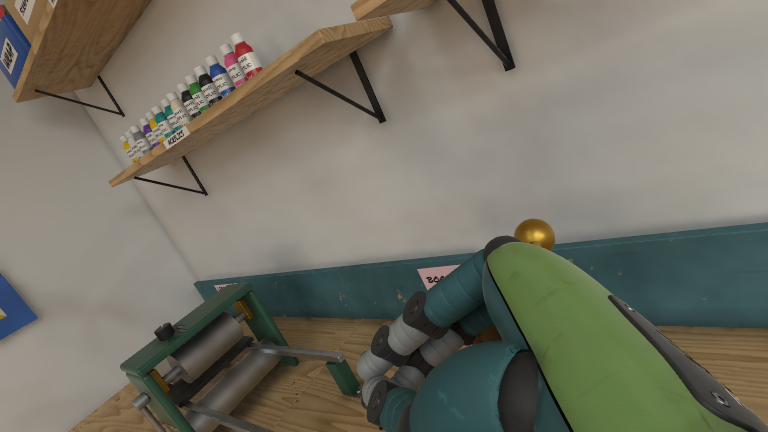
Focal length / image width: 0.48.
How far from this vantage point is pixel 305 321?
1.18 meters

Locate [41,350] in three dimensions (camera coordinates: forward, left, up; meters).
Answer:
(1.207, 1.083, -0.425)

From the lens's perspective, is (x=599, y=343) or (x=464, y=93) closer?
(x=599, y=343)

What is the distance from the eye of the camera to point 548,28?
53.8 centimetres

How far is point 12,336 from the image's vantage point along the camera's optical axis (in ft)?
3.81

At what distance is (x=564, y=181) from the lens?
2.060ft

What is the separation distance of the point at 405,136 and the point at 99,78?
1.11m

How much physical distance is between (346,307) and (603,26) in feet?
2.77

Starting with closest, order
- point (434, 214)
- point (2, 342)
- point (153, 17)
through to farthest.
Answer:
1. point (434, 214)
2. point (153, 17)
3. point (2, 342)

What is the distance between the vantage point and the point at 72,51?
3.267 feet

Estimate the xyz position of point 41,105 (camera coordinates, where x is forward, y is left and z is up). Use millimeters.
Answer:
(1301, 1168, 377)

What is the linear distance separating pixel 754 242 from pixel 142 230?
1719mm

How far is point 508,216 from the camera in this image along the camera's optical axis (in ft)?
2.34

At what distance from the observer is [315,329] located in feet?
3.61

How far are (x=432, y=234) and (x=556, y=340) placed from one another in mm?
745

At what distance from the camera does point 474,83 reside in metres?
0.63

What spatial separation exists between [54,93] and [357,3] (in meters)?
1.26

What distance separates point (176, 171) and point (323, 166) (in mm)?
662

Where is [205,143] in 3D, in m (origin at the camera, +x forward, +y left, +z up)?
(1.107, 0.518, 0.210)

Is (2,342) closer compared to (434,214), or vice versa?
(434,214)

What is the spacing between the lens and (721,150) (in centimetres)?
50.3

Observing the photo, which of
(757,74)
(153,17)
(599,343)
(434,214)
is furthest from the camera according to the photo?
(153,17)

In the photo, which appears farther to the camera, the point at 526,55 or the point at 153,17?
the point at 153,17
